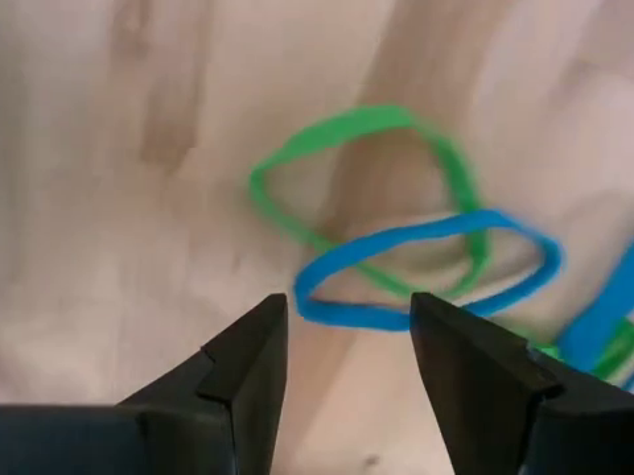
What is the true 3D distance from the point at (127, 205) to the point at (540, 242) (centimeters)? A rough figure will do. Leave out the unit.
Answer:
11
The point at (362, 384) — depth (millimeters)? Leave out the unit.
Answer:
144
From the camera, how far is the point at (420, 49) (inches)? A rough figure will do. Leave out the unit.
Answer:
4
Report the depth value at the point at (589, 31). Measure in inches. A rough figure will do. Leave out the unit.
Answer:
4
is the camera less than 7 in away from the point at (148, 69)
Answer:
Yes.
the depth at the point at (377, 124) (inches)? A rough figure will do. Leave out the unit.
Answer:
4
